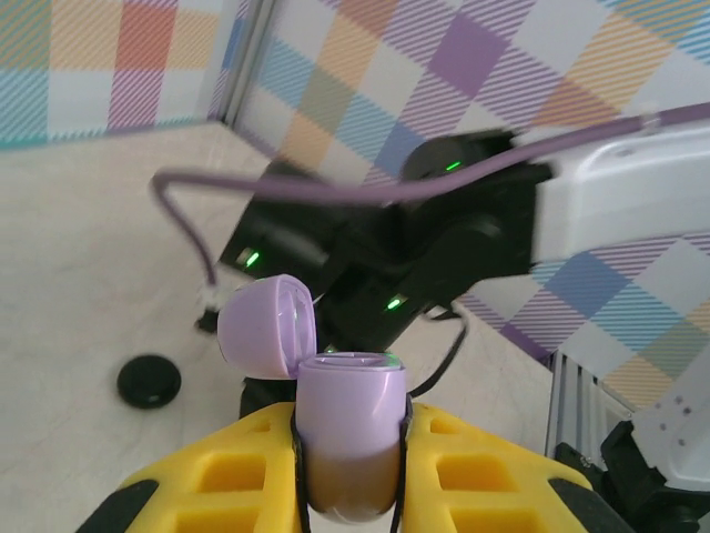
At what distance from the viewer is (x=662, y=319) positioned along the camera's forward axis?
0.648 m

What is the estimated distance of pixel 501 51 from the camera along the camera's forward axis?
24.26 inches

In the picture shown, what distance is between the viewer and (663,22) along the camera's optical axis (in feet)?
1.737

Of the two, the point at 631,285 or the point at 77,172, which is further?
the point at 631,285

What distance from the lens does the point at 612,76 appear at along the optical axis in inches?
22.46

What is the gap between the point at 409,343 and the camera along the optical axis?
569 mm

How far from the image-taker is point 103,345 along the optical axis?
0.375m

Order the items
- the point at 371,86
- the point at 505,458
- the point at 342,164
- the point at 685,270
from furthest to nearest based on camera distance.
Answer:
the point at 342,164 > the point at 371,86 > the point at 685,270 > the point at 505,458

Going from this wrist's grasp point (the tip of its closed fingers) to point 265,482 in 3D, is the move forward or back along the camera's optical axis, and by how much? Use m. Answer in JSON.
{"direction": "back", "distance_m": 0.030}

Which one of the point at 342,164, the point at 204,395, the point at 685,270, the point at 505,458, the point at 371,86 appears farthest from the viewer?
the point at 342,164

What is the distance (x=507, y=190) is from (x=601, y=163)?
0.043m

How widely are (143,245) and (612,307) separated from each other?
67.3cm

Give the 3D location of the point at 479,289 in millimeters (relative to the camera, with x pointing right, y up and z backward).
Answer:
(229, -37, -760)

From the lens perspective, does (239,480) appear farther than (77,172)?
No

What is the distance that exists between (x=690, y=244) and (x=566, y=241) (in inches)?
21.07

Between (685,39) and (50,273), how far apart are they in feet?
2.478

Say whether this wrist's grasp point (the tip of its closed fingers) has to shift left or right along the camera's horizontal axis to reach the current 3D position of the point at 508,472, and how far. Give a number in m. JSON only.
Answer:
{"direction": "right", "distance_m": 0.023}

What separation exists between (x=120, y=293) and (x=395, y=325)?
0.298m

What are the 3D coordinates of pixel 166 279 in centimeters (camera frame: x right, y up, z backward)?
(-19.4, -1.2, -46.3)

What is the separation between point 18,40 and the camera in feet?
1.529

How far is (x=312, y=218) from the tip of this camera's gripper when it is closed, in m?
0.153

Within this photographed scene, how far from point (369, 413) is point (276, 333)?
0.99 inches

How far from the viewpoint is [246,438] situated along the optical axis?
0.076 metres

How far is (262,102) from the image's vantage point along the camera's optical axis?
81.6 cm

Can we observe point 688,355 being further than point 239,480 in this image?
Yes

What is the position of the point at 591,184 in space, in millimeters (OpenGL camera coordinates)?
(111, 38, -197)

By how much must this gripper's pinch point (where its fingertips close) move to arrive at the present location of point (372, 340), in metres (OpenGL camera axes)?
(0.014, -0.009, -0.173)
